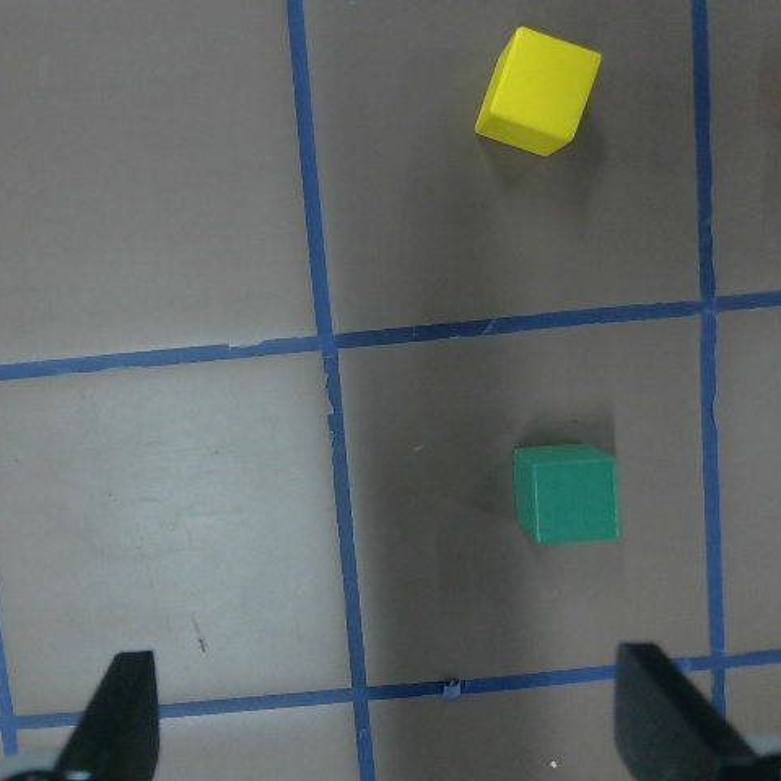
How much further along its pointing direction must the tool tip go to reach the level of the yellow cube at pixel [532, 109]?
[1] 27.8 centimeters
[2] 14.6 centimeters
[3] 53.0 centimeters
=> 1
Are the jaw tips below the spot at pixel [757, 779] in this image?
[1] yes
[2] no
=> 2
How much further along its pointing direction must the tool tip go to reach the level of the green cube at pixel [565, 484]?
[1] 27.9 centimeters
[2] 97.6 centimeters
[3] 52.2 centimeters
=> 1
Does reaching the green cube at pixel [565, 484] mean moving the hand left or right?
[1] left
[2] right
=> 2
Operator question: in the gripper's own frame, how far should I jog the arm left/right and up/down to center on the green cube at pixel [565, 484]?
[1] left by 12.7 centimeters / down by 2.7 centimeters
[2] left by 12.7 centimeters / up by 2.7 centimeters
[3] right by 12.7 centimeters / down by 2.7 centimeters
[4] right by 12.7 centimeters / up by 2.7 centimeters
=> 3
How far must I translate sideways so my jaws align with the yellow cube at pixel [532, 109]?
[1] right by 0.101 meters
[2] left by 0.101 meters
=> 1
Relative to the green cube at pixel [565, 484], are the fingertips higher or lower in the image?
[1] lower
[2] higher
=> 1
